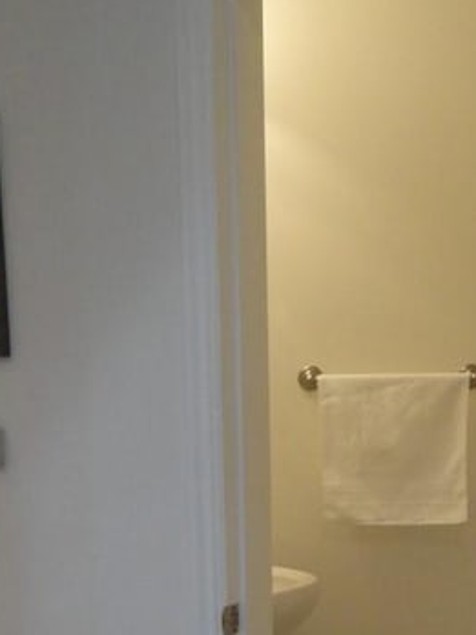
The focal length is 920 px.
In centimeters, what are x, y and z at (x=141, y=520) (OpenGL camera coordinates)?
(-18, -37, -168)

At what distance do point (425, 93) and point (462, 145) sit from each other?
16cm

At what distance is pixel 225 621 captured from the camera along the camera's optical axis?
151cm

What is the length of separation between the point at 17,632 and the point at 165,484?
628 mm

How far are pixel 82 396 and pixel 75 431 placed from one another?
0.24ft

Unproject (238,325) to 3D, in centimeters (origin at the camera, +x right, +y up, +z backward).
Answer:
(0, -2, -155)

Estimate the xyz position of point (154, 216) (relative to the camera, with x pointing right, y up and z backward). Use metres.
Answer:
(-0.14, 0.16, -1.65)

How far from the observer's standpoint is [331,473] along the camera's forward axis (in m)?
2.30

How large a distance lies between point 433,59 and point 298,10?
359mm

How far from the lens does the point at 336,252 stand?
242cm

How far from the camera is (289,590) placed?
2.04 meters

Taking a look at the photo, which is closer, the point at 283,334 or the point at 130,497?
the point at 130,497

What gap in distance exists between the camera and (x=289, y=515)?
241cm

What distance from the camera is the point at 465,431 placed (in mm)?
2278

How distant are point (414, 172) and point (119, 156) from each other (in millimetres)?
951

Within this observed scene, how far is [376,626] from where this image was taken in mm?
2362

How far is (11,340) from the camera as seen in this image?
6.46 ft

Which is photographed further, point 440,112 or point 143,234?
point 440,112

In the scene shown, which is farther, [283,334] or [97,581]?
[283,334]

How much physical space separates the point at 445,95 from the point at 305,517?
1.14m

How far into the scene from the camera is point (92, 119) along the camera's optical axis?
1776 mm
